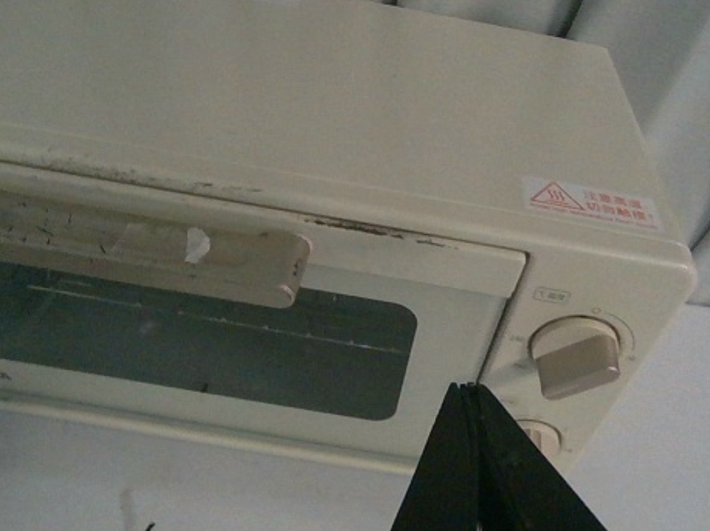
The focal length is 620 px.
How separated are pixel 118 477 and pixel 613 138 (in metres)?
0.314

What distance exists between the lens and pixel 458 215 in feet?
0.717

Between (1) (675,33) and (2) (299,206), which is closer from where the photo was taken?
(2) (299,206)

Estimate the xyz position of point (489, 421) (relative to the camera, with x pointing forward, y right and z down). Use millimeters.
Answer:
(86, 19, 22)

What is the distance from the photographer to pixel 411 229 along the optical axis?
0.721 ft

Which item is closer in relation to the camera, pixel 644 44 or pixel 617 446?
pixel 644 44

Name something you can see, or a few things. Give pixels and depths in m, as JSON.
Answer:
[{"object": "red-and-white warning sticker", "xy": [592, 203], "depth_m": 0.235}]

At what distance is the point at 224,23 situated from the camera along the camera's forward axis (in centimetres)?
31.5

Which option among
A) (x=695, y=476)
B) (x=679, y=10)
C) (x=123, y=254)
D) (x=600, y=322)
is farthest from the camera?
(x=695, y=476)

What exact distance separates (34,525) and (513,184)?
29.3 cm

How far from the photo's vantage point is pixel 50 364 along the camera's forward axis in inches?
12.34

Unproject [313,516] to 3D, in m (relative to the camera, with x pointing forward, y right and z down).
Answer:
(0.344, -0.022, 0.139)

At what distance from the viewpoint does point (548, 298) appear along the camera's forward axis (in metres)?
0.232

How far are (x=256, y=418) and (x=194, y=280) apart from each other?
0.136m

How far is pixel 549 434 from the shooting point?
29.0 cm

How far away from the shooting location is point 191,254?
21.2cm

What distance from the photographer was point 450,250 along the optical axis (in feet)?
0.725

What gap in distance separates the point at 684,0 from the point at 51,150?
0.325 m
